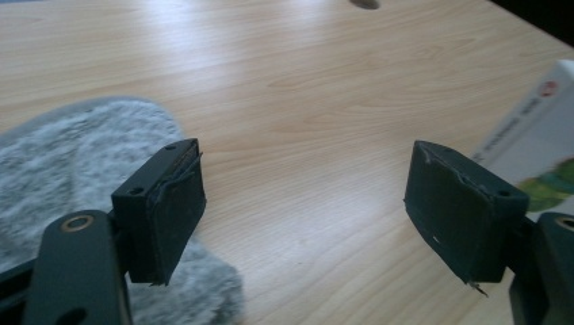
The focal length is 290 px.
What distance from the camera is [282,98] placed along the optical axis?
0.903 feet

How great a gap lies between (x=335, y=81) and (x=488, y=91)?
18.4 centimetres

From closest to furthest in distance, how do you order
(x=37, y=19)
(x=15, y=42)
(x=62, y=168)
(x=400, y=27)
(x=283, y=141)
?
(x=62, y=168) < (x=283, y=141) < (x=15, y=42) < (x=37, y=19) < (x=400, y=27)

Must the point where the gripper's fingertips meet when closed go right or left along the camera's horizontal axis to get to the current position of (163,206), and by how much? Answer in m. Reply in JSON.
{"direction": "left", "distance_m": 0.041}

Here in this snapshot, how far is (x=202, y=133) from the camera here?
23.6 cm

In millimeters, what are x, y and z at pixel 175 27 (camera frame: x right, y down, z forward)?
(-123, -148, 321)

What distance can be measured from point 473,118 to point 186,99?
283 mm

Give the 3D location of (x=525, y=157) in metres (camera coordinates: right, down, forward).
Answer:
(0.125, -0.003, 0.152)

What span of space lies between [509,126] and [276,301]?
0.16m

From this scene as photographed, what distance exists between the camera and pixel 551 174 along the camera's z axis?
0.511 ft

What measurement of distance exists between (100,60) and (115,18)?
3.03 inches

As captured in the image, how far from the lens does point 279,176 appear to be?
0.22m

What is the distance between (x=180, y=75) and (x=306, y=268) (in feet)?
0.68

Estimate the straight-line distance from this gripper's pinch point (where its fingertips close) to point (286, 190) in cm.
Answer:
10.3

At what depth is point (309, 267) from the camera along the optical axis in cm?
18.3

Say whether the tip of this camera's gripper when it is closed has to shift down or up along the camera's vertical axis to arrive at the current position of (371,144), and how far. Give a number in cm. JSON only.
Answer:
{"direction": "up", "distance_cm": 2.4}

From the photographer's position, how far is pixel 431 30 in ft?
1.33

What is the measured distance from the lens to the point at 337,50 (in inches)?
13.37

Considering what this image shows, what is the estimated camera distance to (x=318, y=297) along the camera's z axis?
0.17m

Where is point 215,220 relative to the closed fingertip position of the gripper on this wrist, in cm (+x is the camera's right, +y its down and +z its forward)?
(-5.6, 3.0, 7.9)

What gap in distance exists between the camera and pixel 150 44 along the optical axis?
0.977ft

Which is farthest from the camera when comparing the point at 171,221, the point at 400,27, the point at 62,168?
the point at 400,27

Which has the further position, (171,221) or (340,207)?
(340,207)

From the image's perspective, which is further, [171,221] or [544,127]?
[544,127]

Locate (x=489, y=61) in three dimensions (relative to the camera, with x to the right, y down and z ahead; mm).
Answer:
(262, -131, 377)

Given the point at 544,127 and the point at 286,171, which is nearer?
the point at 544,127

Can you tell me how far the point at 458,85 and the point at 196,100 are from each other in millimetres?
287
